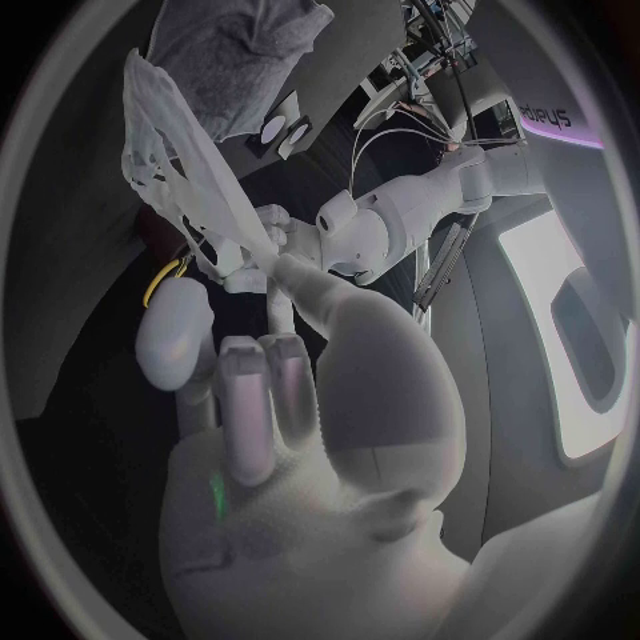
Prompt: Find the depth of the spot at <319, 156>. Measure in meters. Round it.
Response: 1.3 m

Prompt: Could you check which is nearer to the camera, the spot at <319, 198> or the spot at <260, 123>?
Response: the spot at <260, 123>

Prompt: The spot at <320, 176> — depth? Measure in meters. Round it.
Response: 1.3 m

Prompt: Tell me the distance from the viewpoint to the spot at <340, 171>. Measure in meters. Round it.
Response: 1.4 m

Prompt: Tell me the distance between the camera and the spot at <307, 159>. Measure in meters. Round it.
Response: 1.2 m

